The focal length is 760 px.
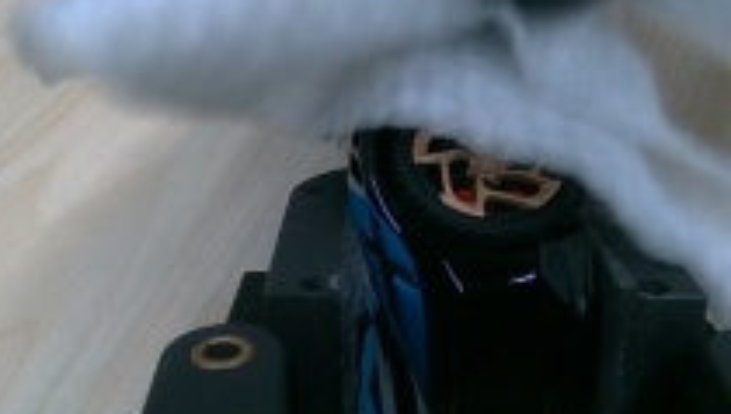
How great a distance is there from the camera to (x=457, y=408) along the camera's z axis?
3.16 inches

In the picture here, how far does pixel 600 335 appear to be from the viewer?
0.076 meters

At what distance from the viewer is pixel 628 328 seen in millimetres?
71

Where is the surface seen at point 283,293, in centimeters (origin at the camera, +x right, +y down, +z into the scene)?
(-0.8, 0.8, 7.2)

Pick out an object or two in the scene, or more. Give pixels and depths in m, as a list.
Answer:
- crumpled white wipe (377,26): 0.076 m
- small blue-and-black toy car (447,339): 0.079 m

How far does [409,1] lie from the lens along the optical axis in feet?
0.247

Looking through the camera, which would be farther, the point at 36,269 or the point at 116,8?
the point at 36,269

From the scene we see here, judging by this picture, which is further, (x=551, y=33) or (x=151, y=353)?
(x=151, y=353)

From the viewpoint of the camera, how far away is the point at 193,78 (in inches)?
2.92

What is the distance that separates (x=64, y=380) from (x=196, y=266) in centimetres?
3.1

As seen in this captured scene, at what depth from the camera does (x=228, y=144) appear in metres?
0.167

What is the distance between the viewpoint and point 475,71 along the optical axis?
8.7cm

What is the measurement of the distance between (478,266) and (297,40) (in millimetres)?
30

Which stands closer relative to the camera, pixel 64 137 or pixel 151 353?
pixel 151 353

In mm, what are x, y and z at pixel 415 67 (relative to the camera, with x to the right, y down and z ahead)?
(6, -16, 86)

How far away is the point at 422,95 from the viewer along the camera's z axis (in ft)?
0.286

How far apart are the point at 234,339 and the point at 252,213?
0.087 metres

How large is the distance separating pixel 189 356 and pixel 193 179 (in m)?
0.098
